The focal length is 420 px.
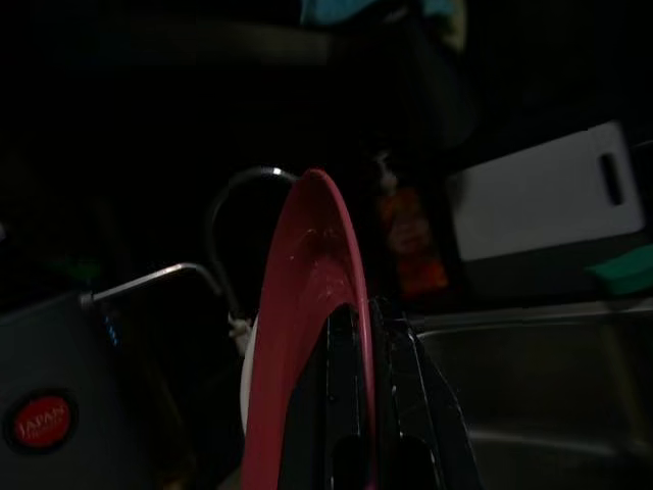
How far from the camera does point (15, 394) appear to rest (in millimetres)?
304

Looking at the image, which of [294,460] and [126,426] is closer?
[294,460]

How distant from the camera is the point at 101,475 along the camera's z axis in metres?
0.333

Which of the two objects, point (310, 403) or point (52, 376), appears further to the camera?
point (52, 376)

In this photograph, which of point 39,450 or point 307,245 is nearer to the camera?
point 307,245

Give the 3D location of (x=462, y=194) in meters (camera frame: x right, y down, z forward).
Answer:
(0.272, -0.102, 0.849)

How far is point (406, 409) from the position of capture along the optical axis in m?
0.069

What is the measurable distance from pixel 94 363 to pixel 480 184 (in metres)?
0.721

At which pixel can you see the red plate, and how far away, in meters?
(305,297), 0.213 meters

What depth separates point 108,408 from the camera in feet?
1.140

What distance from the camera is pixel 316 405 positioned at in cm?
7.3

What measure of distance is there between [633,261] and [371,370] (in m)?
0.576

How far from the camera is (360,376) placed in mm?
78

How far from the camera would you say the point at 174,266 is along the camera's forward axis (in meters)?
0.406

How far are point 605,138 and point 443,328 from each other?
1.378 ft

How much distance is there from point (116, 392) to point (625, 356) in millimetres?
560

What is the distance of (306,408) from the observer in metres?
0.073

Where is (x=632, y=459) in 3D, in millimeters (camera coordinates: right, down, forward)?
(368, 260, 508)
